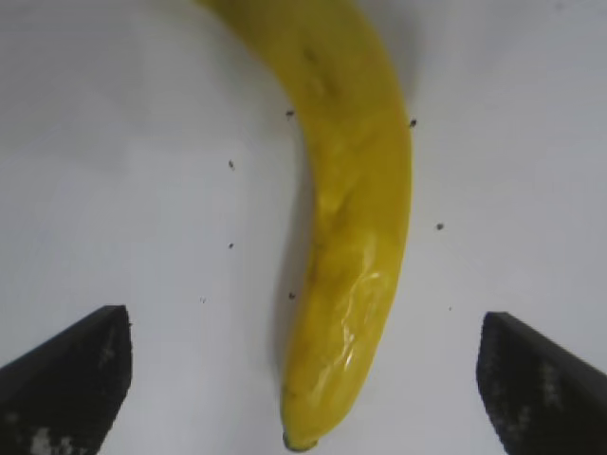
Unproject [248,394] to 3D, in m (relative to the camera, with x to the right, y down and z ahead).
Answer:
(-0.023, 0.071, 0.195)

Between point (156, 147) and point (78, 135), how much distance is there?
2.7 centimetres

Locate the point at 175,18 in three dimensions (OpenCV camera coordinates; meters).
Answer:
(-0.044, -0.067, 0.166)

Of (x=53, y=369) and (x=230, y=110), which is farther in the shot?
(x=230, y=110)

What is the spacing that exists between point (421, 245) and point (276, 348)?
0.229 feet

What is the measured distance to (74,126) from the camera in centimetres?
17.1

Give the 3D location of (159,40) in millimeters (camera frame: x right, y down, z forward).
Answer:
(-50, -61, 168)

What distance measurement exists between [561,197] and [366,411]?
0.116m

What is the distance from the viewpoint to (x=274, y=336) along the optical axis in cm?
19.1

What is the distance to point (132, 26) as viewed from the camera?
166 mm

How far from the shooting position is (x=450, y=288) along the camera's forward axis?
0.637 feet

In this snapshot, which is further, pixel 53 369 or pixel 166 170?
pixel 166 170

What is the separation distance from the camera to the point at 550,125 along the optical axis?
18.6 centimetres

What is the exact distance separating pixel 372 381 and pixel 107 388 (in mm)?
119

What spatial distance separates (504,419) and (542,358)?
0.023 meters

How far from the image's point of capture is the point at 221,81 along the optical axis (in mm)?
172

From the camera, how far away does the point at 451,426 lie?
20.5cm

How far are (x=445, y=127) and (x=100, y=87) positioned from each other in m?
0.124

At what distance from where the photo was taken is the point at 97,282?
7.12 inches

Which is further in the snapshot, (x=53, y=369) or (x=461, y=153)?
(x=461, y=153)

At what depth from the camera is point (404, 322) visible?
0.640 ft
